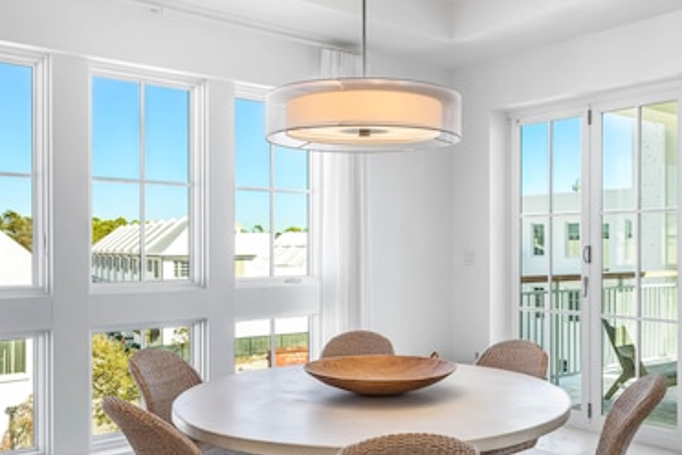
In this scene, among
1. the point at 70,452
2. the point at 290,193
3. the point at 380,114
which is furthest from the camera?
the point at 290,193

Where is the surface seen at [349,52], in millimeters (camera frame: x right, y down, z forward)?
(64, -1180, 4994)

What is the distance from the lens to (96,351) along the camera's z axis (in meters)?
4.14

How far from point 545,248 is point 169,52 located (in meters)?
2.84

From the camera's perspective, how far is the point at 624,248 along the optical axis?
4.63m

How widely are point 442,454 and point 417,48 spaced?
12.6 ft

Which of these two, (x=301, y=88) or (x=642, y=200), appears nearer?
(x=301, y=88)

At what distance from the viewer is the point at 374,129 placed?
257 cm

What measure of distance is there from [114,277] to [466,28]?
2.71 meters

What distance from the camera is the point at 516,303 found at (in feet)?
17.6

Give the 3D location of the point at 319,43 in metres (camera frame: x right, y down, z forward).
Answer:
(-0.13, -1.22, 4.91)

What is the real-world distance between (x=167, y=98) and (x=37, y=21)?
83cm

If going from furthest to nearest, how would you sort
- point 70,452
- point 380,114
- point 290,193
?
point 290,193, point 70,452, point 380,114

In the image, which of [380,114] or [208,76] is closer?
[380,114]

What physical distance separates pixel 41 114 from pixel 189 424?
7.68 feet

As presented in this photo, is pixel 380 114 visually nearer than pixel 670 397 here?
Yes

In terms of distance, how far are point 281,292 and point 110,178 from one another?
1.25 m

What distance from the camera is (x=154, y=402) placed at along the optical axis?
2986 mm

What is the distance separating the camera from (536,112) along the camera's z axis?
17.2ft

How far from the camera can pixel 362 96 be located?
8.02 ft

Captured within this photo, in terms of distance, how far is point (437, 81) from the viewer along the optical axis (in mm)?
5578

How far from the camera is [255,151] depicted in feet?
15.7

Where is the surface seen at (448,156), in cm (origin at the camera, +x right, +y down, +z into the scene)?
(84, -55, 564)
